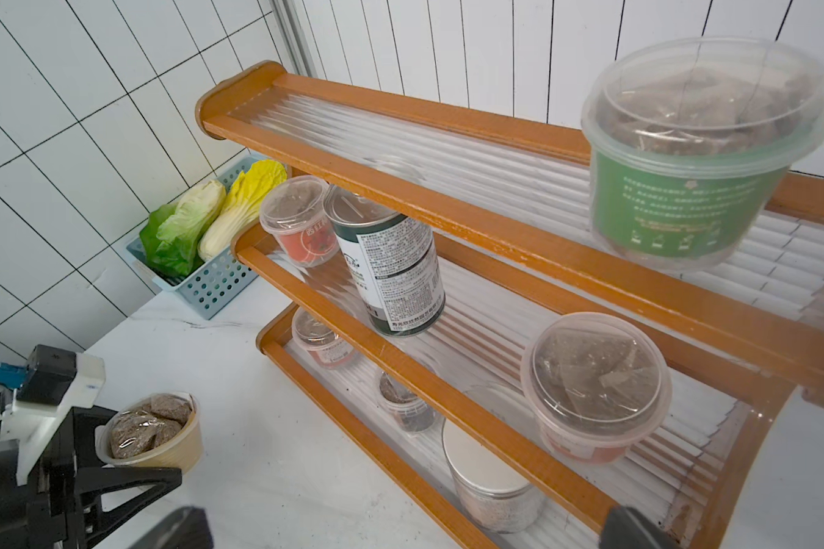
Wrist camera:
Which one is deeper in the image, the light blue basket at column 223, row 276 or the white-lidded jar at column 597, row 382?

The light blue basket

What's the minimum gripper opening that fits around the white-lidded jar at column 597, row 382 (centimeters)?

Around 8.1 centimeters

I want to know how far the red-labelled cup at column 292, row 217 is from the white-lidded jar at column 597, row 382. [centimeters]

Around 30.3 centimeters

